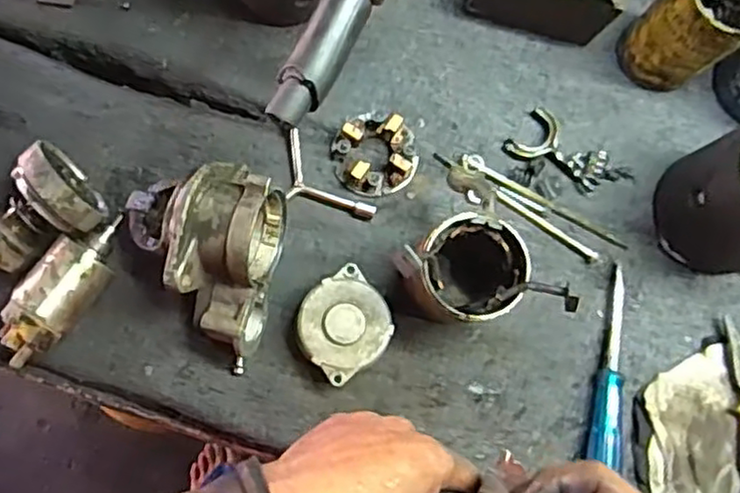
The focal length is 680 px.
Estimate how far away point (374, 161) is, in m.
0.59
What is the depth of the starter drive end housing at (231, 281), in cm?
56.1
